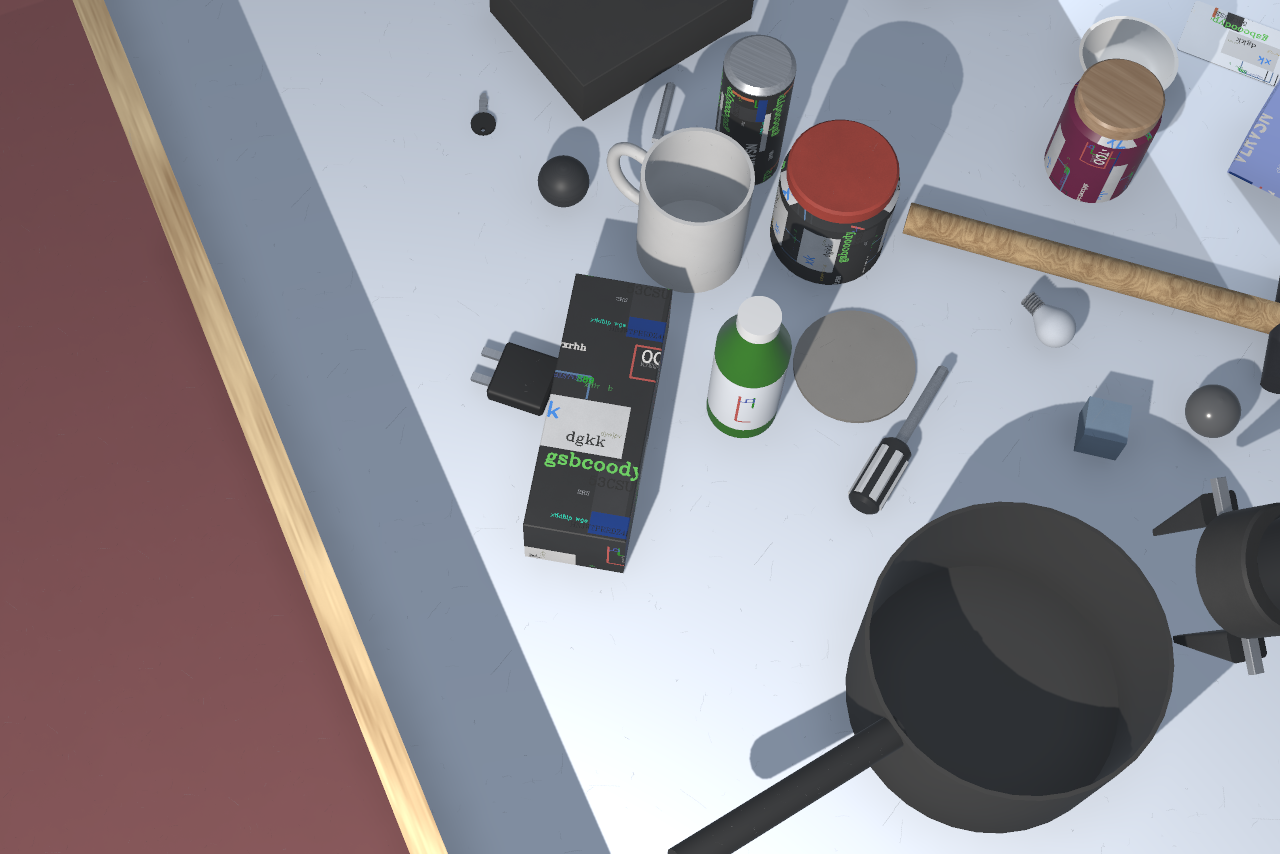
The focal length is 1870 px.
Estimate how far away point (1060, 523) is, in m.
1.25
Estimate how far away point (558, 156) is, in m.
1.44
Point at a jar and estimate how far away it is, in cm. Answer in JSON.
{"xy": [835, 202], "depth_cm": 134.4}
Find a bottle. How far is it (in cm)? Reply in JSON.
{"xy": [749, 369], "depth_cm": 128.4}
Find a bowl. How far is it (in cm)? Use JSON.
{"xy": [1131, 46], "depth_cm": 153.0}
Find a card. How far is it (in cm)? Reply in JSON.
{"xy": [1232, 43], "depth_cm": 153.9}
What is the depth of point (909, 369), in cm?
140.6
